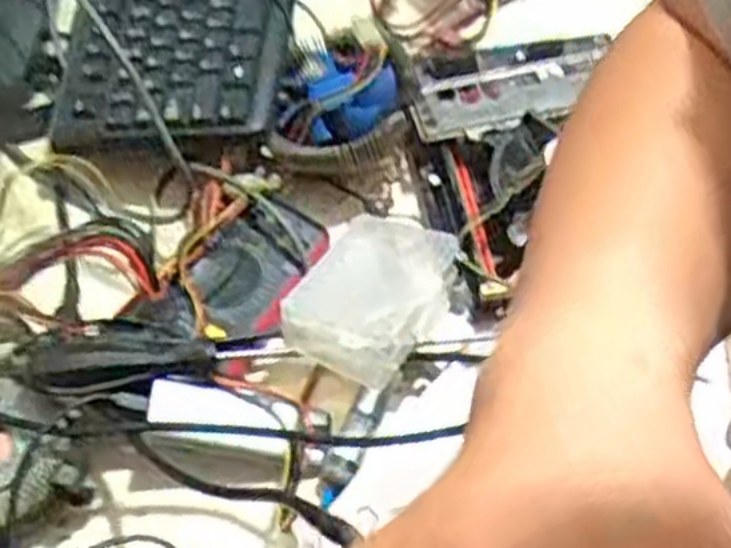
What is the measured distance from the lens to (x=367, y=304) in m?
0.615

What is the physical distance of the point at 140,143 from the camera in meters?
0.671

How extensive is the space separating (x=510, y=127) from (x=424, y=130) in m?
0.057

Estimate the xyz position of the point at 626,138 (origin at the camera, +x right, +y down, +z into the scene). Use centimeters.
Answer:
(8.8, -4.6, 34.7)

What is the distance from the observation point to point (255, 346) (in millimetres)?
617

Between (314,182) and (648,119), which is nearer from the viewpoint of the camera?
(648,119)

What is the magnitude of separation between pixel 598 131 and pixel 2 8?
0.499 meters

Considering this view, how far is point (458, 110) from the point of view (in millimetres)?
683

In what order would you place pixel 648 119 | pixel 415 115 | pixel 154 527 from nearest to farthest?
pixel 648 119, pixel 154 527, pixel 415 115

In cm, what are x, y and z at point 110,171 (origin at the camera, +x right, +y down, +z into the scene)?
(-17.0, -6.8, 68.2)

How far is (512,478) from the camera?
19.6cm

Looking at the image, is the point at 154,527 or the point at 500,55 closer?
the point at 154,527

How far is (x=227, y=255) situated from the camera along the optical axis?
2.126 feet

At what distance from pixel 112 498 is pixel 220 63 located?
286 mm

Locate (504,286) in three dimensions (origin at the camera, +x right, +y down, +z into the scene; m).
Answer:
(0.086, 0.008, 0.633)

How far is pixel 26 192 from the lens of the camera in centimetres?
68.7

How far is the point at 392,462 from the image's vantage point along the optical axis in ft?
1.884

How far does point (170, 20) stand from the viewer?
699 mm

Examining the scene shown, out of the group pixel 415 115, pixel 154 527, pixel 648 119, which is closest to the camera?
pixel 648 119

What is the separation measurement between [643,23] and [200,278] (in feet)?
1.102

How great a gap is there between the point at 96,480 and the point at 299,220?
0.204 metres

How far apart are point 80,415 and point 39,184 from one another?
0.601 feet
